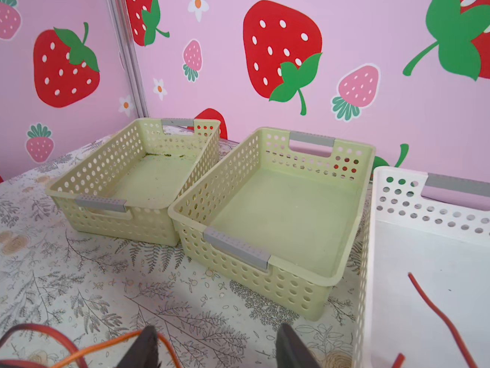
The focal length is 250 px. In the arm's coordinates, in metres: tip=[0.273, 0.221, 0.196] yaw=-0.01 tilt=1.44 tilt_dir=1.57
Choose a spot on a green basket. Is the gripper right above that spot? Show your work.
Green basket: pixel (267, 219)
Where the gripper would land: below the picture
Error right in the picture ≈ 0.078 m
Error up in the picture ≈ 0.273 m
Picture right, in the arm's axes = (cos(yaw), sin(yaw)) = (cos(-0.01), sin(-0.01)) = (1.000, -0.010)
Picture up, in the arm's axes = (-sin(yaw), cos(yaw)) = (0.010, 1.000)
Move = error right × picture right + error up × picture up = 0.078 × (1.000, -0.010) + 0.273 × (0.010, 1.000) = (0.081, 0.272) m
New position = tip + move = (0.273, 0.221) + (0.081, 0.272) = (0.354, 0.493) m
Distance to move = √(0.081² + 0.272²) = 0.284 m
Lined up (within 0.02 m)? 0.284 ≥ 0.02, so no
